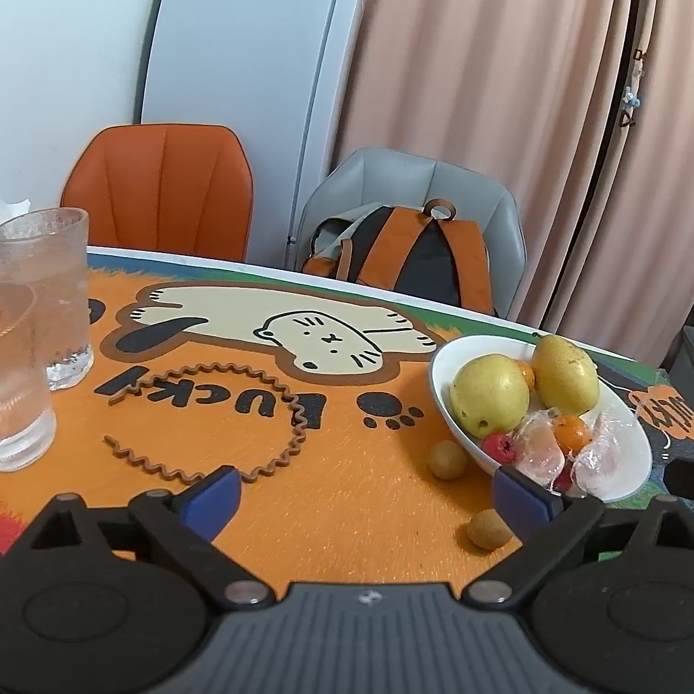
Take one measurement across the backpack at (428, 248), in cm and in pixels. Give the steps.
True size: about 33.4 cm
Edges: (321, 224), (488, 262)
Size in pixels = sqrt((488 - 321)^2 + (262 - 224)^2) = 171 px
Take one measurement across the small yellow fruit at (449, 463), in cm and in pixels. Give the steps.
True size: about 2.7 cm
Edges: (436, 444), (458, 476)
Size in pixels = sqrt((458 - 436)^2 + (476 - 444)^2) = 39 px
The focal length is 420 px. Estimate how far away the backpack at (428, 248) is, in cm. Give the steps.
Depth = focal length * true size / size in pixels = 420 * 33.4 / 171 = 82.0 cm
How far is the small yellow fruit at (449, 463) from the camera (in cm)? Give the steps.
Depth = focal length * true size / size in pixels = 420 * 2.7 / 39 = 29.1 cm
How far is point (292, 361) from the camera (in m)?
0.359
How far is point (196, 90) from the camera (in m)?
0.829
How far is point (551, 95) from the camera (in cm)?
117.4
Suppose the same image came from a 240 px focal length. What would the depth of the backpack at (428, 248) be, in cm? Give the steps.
Depth = focal length * true size / size in pixels = 240 * 33.4 / 171 = 46.9 cm
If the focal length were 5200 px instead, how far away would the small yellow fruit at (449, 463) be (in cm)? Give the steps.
Depth = focal length * true size / size in pixels = 5200 * 2.7 / 39 = 360.0 cm
